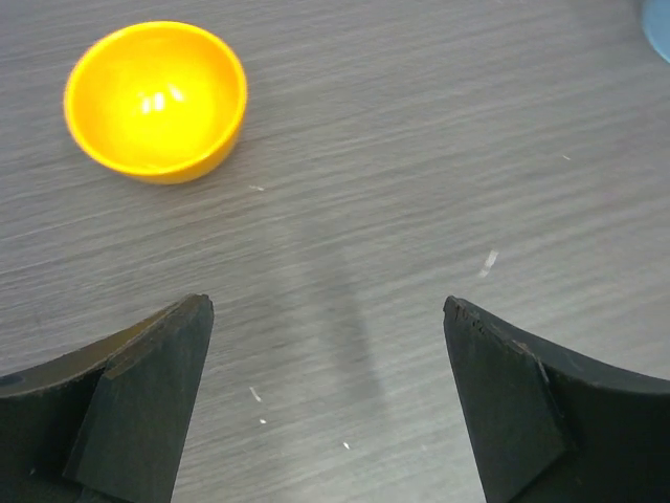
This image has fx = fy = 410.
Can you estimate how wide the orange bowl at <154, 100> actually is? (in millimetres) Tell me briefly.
Best guess: 112 mm.
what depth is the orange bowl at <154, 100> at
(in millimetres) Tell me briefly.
Looks like 298 mm.
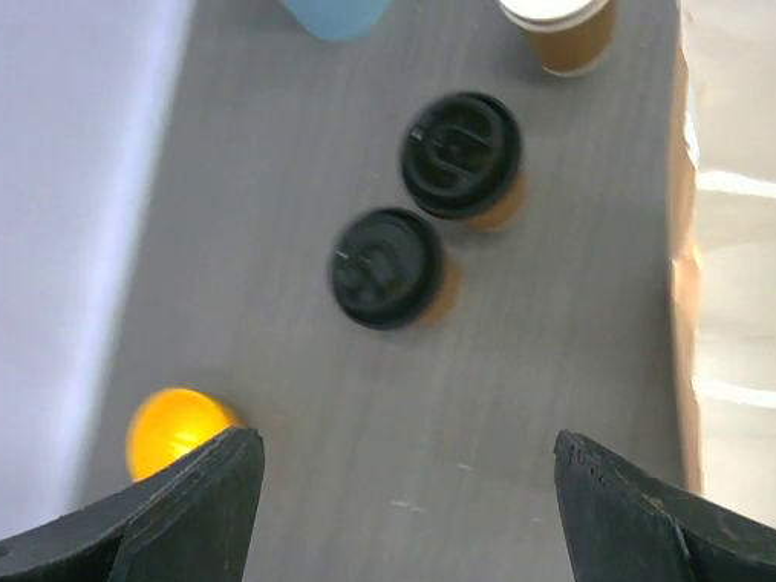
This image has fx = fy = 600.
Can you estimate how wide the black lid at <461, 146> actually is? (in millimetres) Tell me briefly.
Best guess: 83 mm.
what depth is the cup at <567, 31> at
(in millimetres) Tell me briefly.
Looks like 404 mm.
